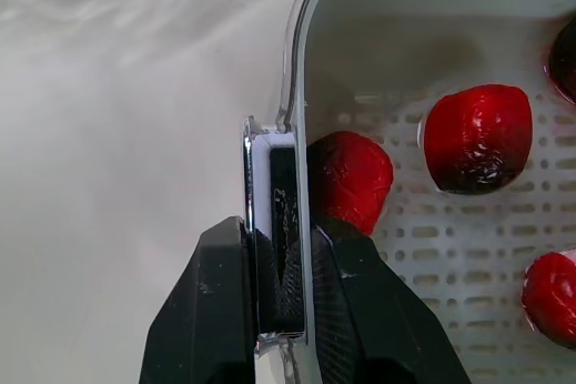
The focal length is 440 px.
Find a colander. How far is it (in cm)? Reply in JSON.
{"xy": [434, 242], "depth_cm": 14.3}
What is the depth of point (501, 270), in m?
0.142
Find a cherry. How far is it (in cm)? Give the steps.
Position in the image: (559, 294)
Edge pixels: (555, 252), (555, 342)
Size in the image = 342 - 252 = 90 px
Physical size ≈ 2.8 cm
Distance from the camera = focal length · physical size / size in the image = 440 · 2.8 / 90 = 13.7 cm
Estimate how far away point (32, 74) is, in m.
0.162
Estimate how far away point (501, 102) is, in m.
0.120
